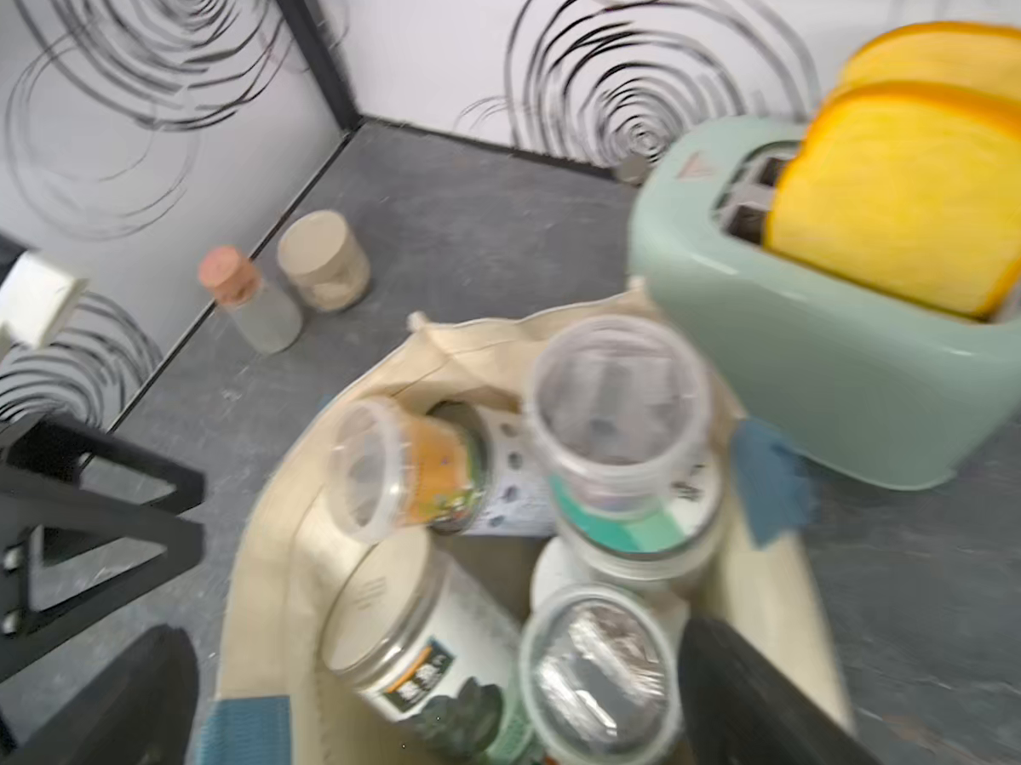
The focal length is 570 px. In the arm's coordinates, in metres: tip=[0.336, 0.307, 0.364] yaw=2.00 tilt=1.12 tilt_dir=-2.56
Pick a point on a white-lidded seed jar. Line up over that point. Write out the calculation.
White-lidded seed jar: at (421, 642)
Going straight down, the gripper lands at: (581, 728)
Offset right in the image ≈ -0.072 m
Offset up in the image ≈ 0.034 m
Image right, in the arm's axes = (cos(yaw), sin(yaw)) = (cos(2.00), sin(2.00)) = (-0.416, 0.909)
Image up, in the arm's axes = (-sin(yaw), cos(yaw)) = (-0.909, -0.416)
Move = offset right · image right + offset up · image up = -0.072 · (-0.416, 0.909) + 0.034 · (-0.909, -0.416) = (-0.001, -0.080) m
New position = tip + move = (0.336, 0.307) + (-0.001, -0.080) = (0.335, 0.227) m
Distance to move = √((-0.001)² + (-0.080)²) = 0.080 m
Lined up before moving (within 0.02 m)? 0.080 ≥ 0.02, so no
